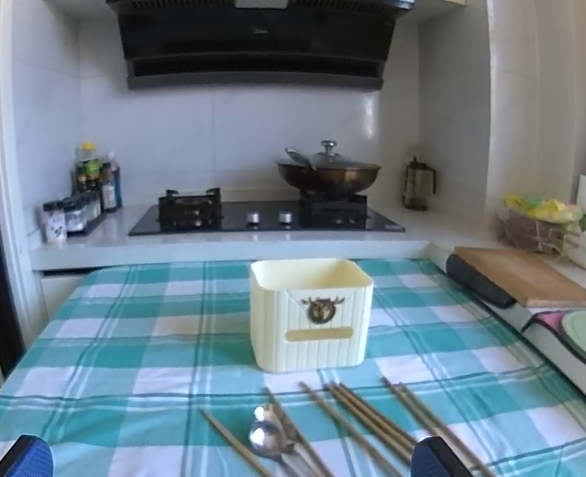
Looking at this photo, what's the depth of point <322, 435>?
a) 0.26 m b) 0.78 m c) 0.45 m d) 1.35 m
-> c
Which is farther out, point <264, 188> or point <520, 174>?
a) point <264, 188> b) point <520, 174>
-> a
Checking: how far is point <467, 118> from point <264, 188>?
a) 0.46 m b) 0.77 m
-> b
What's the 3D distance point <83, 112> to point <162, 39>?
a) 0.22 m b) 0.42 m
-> b
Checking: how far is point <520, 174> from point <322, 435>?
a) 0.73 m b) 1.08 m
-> b
